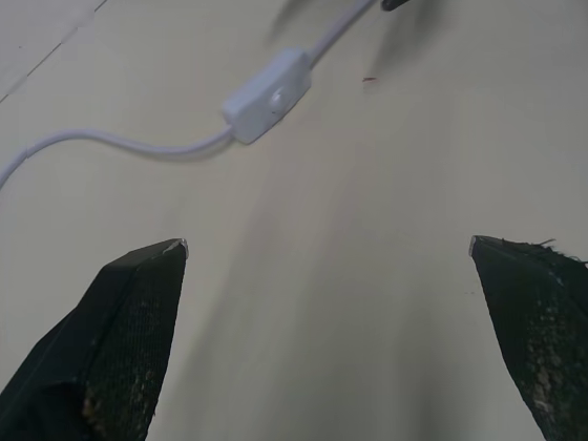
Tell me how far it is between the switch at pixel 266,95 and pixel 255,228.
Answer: 7.0 centimetres.
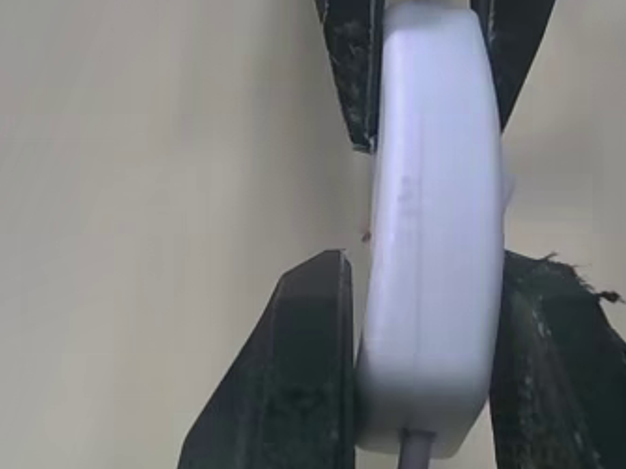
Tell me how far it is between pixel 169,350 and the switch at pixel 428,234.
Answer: 11.6 centimetres.
